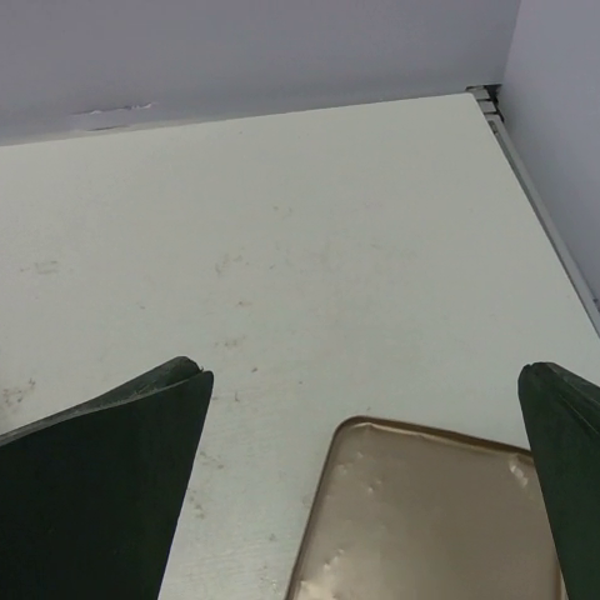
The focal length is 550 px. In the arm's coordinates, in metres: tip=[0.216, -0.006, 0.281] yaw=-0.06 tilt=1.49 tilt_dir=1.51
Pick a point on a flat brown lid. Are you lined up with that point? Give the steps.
Flat brown lid: at (434, 513)
Where the gripper would land if lowered straight down: (365, 559)
Gap right in the image ≈ 0.051 m
Gap up in the image ≈ 0.031 m
Image right, in the arm's axes = (cos(yaw), sin(yaw)) = (cos(-0.06), sin(-0.06)) = (0.998, -0.060)
Image up, in the arm's axes = (-sin(yaw), cos(yaw)) = (0.060, 0.998)
Move = gap right × image right + gap up × image up = 0.051 × (0.998, -0.060) + 0.031 × (0.060, 0.998) = (0.053, 0.028) m
Target = tip + move = (0.216, -0.006) + (0.053, 0.028) = (0.269, 0.022) m
Length of the move = √(0.053² + 0.028²) = 0.060 m
Lined up (within 0.02 m)? 0.060 ≥ 0.02, so no
